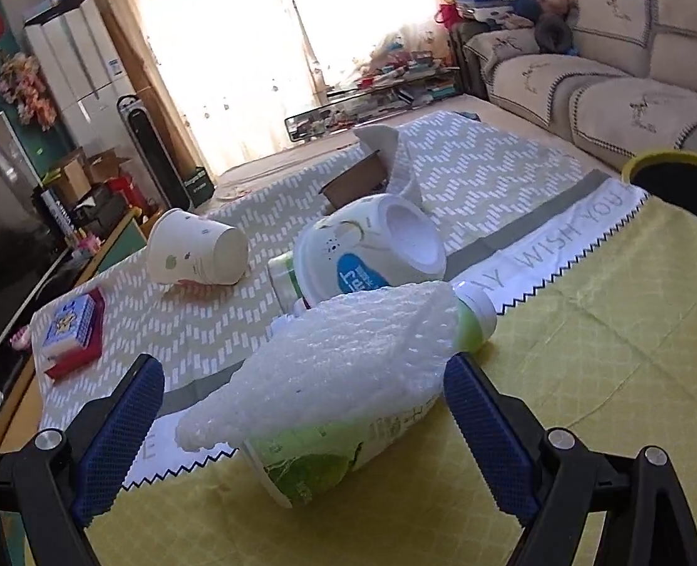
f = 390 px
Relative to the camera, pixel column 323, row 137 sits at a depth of 2.465 meters.
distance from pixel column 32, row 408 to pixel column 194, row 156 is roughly 2.217 meters
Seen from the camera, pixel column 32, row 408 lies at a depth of 0.921 meters.
